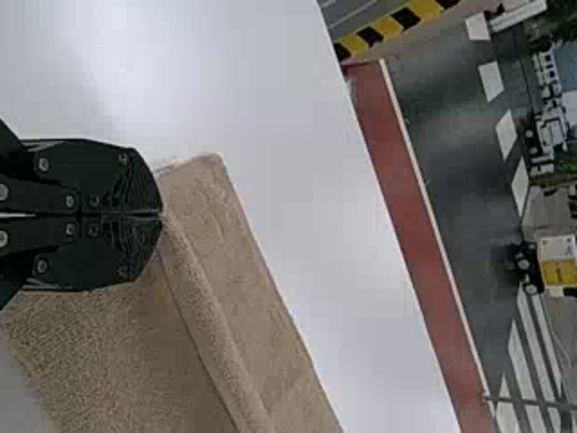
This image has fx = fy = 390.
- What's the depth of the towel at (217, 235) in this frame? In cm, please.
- The camera is 31.5cm from the towel at (217, 235).
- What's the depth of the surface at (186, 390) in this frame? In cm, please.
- The camera is 27.3cm from the surface at (186, 390).
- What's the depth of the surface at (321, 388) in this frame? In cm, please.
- The camera is 38.5cm from the surface at (321, 388).
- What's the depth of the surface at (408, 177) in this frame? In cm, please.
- The camera is 285.5cm from the surface at (408, 177).
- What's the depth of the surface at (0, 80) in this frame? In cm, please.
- The camera is 22.8cm from the surface at (0, 80).
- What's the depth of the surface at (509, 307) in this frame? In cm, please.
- The camera is 446.2cm from the surface at (509, 307).
